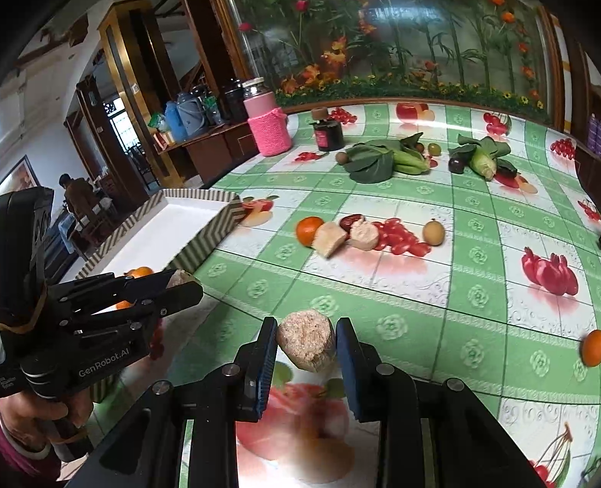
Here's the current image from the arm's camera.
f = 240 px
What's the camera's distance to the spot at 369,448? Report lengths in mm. The spot at 369,448 sits about 97 mm away.
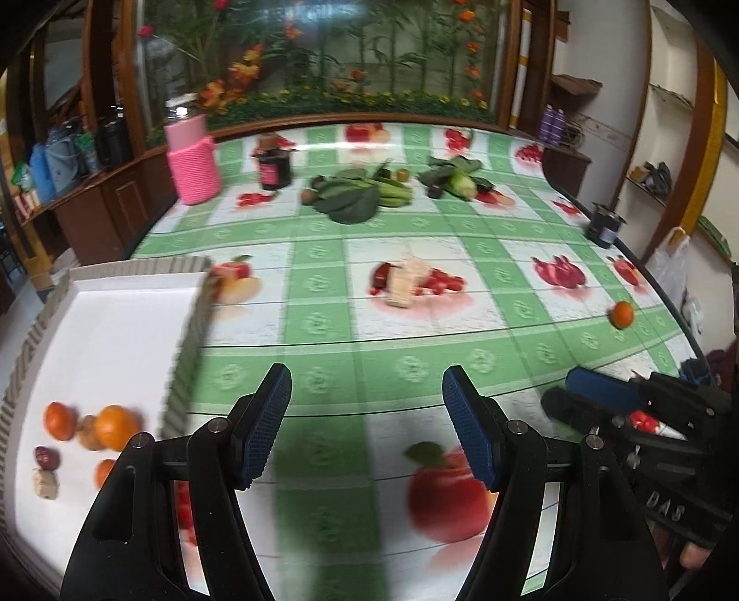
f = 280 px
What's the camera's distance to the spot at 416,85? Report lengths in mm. The spot at 416,85 sits about 1056 mm away.
